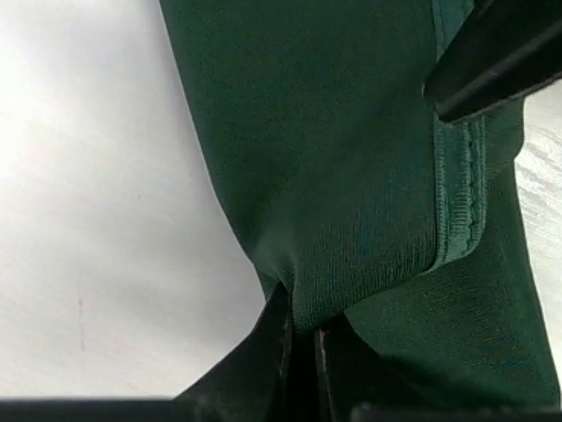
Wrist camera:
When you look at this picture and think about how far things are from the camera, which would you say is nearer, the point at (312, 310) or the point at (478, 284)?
point at (312, 310)
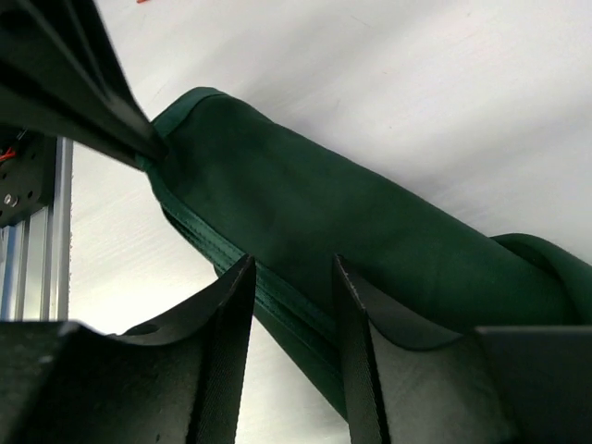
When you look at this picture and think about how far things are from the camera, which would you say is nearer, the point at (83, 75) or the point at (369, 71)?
point at (83, 75)
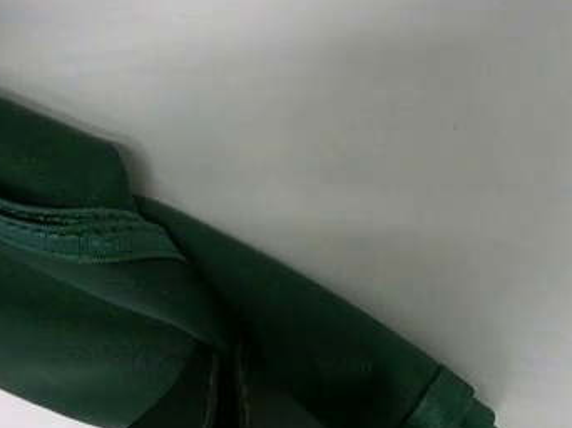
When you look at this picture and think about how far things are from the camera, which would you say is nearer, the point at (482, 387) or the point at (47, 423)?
point at (482, 387)
